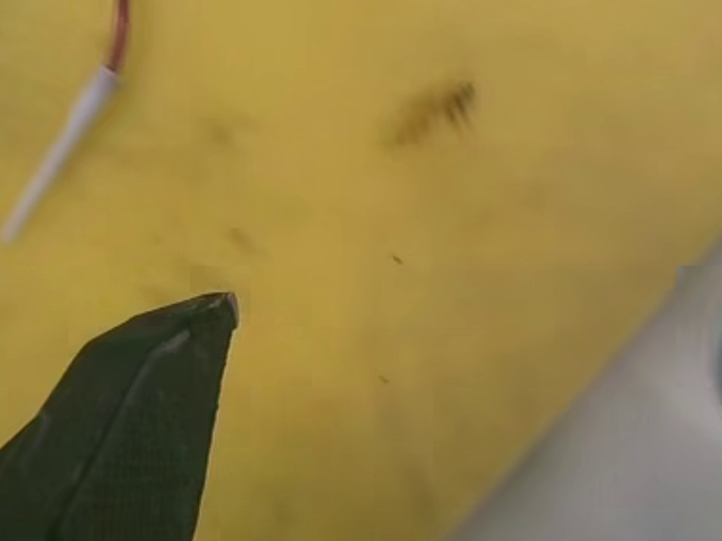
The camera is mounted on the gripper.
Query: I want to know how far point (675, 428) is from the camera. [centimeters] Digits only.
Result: 16.5
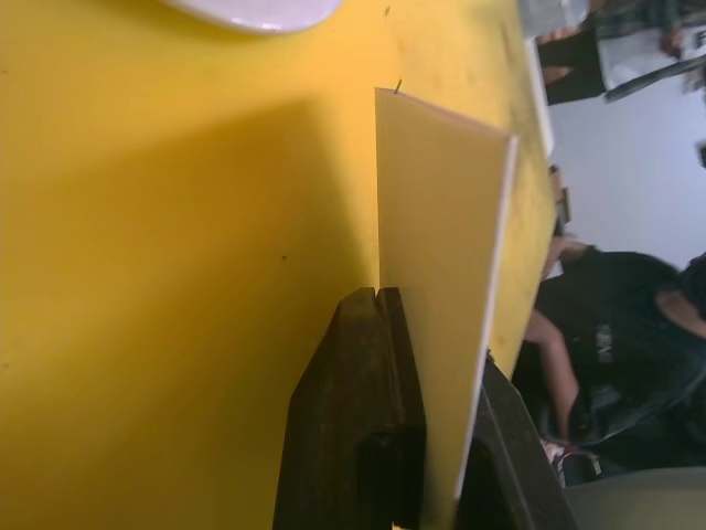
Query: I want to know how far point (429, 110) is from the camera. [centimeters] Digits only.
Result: 6.5
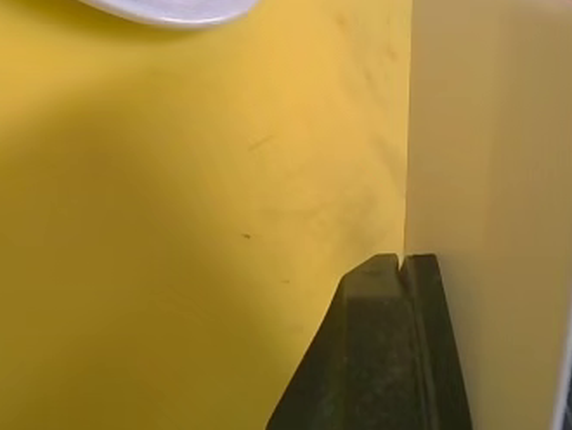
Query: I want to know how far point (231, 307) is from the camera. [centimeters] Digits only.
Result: 12.8
